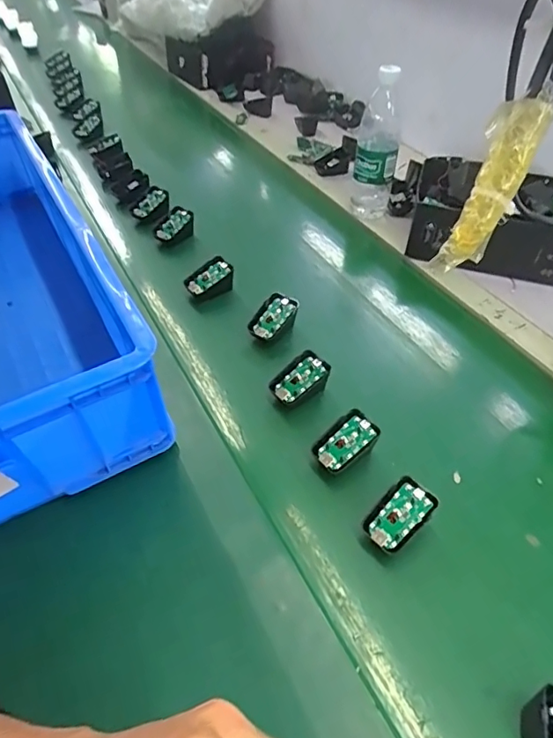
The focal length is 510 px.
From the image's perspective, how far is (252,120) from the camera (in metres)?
1.30

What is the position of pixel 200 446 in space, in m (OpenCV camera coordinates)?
(-0.085, 0.086, 0.569)

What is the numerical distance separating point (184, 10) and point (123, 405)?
1.70 metres

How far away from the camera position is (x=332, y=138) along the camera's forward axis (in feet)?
4.00

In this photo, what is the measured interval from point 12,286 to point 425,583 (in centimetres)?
64.2

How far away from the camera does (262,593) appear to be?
445 mm

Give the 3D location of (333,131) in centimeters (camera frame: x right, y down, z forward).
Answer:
(13.7, -57.2, 123.6)

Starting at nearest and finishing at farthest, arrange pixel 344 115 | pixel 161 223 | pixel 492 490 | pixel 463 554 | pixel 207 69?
pixel 463 554 → pixel 492 490 → pixel 161 223 → pixel 344 115 → pixel 207 69

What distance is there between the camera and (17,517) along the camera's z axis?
492 millimetres

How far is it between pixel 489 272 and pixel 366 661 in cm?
59.1

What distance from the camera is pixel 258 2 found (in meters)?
1.52

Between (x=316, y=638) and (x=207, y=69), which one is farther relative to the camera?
(x=207, y=69)

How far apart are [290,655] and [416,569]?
0.458 ft

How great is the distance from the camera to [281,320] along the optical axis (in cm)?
67.7

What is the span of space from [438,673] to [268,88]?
151.3 centimetres

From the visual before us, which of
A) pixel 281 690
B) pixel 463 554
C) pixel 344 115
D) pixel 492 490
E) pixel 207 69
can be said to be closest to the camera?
pixel 281 690

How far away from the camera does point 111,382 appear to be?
440mm

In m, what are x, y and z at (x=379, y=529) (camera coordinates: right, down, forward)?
(0.094, 0.147, 0.469)

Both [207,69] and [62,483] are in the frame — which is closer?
[62,483]

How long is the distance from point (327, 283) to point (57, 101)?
969mm

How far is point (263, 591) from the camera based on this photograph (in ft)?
1.46

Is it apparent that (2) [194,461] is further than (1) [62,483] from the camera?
Yes

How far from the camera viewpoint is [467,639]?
0.44 meters
